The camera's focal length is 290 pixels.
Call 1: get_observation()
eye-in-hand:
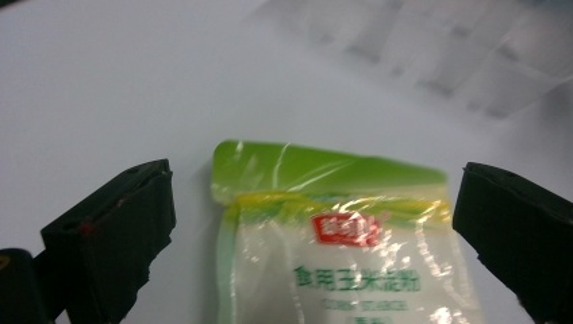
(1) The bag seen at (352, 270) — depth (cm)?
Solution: 15.0
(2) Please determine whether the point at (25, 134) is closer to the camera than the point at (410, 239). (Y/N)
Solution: N
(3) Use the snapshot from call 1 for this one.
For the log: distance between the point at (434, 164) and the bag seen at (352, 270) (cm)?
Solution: 12.5
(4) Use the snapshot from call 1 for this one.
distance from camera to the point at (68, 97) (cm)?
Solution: 21.6
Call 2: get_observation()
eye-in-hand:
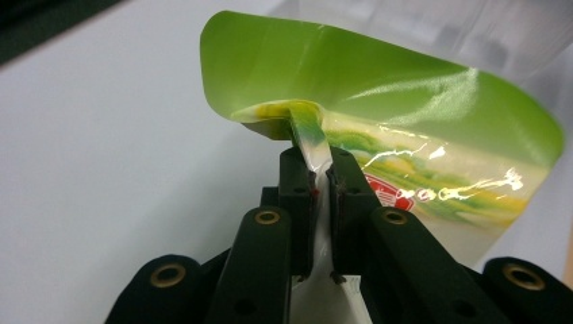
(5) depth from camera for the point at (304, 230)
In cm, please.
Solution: 6.4
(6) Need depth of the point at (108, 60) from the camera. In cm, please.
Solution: 30.6
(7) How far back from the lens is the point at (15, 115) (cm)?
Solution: 26.4
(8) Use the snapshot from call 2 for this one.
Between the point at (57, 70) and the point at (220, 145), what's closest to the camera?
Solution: point at (220, 145)
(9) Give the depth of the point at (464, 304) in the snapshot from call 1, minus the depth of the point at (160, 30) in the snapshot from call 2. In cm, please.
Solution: -18.1
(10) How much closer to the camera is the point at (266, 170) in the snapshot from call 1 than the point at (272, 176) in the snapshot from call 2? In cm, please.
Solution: 6.6
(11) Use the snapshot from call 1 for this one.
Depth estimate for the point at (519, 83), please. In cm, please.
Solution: 23.3
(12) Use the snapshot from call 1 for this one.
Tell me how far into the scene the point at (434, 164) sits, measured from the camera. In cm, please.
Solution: 22.7
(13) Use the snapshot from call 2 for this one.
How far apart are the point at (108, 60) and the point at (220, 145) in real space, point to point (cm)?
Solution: 16.9
